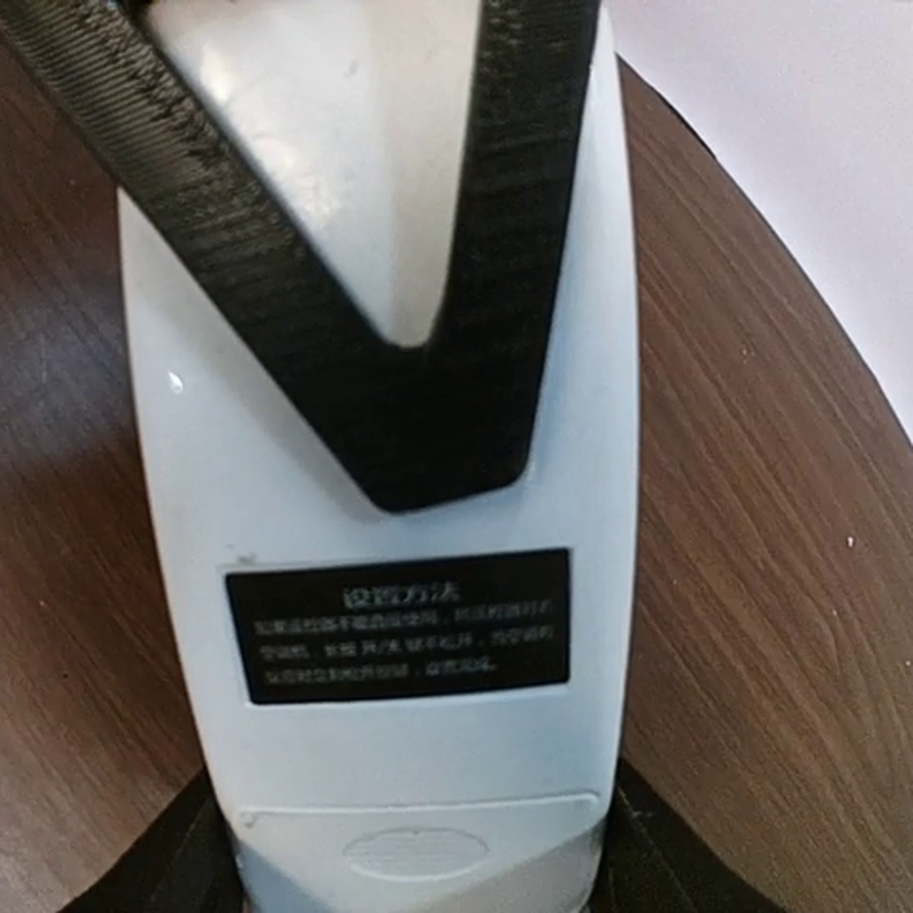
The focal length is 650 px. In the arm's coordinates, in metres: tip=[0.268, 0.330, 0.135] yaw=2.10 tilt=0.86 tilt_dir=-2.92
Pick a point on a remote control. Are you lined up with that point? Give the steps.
Remote control: pixel (406, 752)
Where the gripper would land if lowered straight down: (415, 798)
Error right in the picture ~ -0.011 m
Error up in the picture ~ 0.010 m
Picture right, in the arm's axes = (cos(yaw), sin(yaw)) = (cos(2.10), sin(2.10)) = (-0.505, 0.863)
Picture up, in the arm's axes = (-sin(yaw), cos(yaw)) = (-0.863, -0.505)
Move = error right * picture right + error up * picture up = -0.011 * (-0.505, 0.863) + 0.010 * (-0.863, -0.505) = (-0.003, -0.015) m
Goal = tip + move = (0.268, 0.330) + (-0.003, -0.015) = (0.265, 0.315) m
Distance to move = sqrt((-0.003)**2 + (-0.015)**2) = 0.015 m
Lined up (within 0.02 m)? 0.015 < 0.02, so yes
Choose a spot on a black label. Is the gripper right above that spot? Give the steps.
Black label: pixel (406, 630)
Where the gripper would land if lowered straight down: (415, 798)
Error right in the picture ~ -0.013 m
Error up in the picture ~ 0.024 m
Picture right, in the arm's axes = (cos(yaw), sin(yaw)) = (cos(2.10), sin(2.10)) = (-0.505, 0.863)
Picture up, in the arm's axes = (-sin(yaw), cos(yaw)) = (-0.863, -0.505)
Move = error right * picture right + error up * picture up = -0.013 * (-0.505, 0.863) + 0.024 * (-0.863, -0.505) = (-0.014, -0.023) m
Goal = tip + move = (0.268, 0.330) + (-0.014, -0.023) = (0.254, 0.307) m
Distance to move = sqrt((-0.014)**2 + (-0.023)**2) = 0.027 m
Lined up (within 0.02 m)? 0.027 >= 0.02, so no
